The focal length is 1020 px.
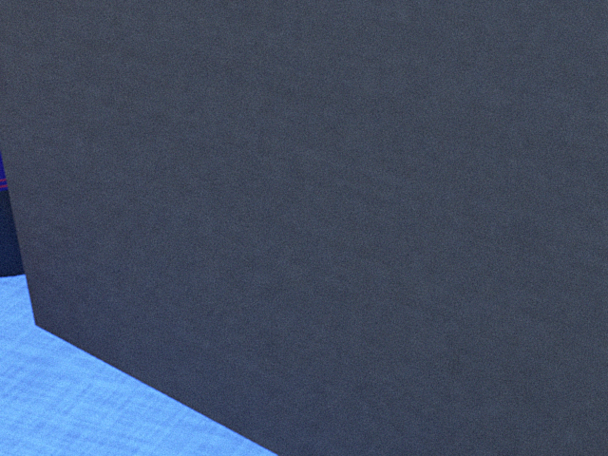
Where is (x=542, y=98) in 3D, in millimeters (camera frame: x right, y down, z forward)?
(49, -27, 209)

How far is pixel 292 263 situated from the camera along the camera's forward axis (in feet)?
0.92

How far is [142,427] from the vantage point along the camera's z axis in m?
0.34

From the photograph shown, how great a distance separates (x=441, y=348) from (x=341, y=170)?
0.05 m

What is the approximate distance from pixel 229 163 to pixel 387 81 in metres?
0.07

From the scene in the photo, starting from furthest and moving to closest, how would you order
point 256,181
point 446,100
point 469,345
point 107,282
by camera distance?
point 107,282 > point 256,181 > point 469,345 > point 446,100

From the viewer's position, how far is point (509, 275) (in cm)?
23.3

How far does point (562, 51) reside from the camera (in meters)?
0.20

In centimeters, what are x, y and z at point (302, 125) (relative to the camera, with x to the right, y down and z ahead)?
(0.0, -2.6, 25.8)

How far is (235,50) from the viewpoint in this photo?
10.39 inches

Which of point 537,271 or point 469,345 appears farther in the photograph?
point 469,345

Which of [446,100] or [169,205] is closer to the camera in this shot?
[446,100]

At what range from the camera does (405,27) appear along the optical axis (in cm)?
22.5

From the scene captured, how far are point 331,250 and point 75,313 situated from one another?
140 mm

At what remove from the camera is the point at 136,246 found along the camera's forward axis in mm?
329

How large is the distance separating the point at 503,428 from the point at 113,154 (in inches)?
5.77

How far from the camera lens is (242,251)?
293 millimetres

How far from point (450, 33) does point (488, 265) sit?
0.05 meters

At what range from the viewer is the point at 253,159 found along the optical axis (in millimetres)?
275

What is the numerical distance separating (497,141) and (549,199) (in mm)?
17

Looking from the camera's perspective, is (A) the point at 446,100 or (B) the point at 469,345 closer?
(A) the point at 446,100

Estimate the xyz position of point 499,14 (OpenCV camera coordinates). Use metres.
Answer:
(0.040, -0.044, 0.208)

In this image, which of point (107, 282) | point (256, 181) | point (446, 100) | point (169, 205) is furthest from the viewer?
point (107, 282)
